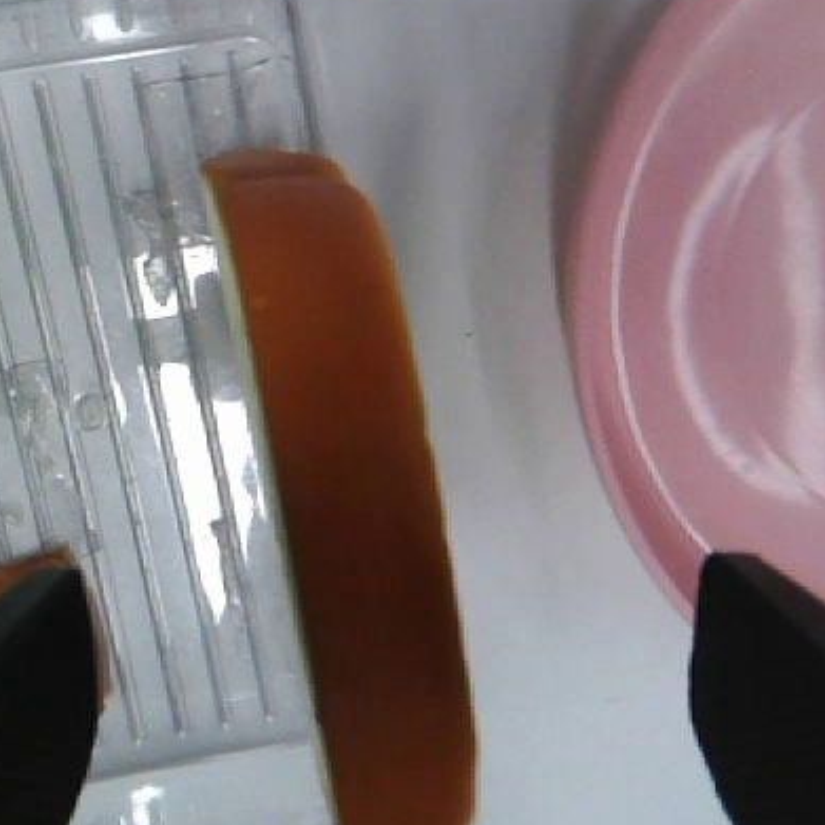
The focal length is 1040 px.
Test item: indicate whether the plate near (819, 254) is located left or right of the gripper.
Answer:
Confirmed: right.
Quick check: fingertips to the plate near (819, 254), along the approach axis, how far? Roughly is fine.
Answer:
14cm forward.
